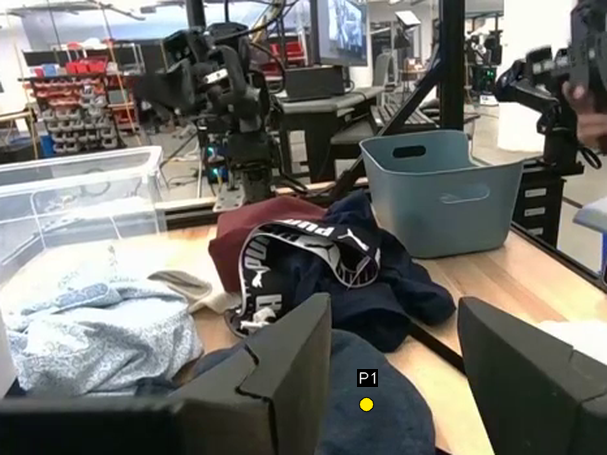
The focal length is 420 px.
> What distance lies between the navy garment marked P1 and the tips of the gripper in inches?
roughly 10 inches
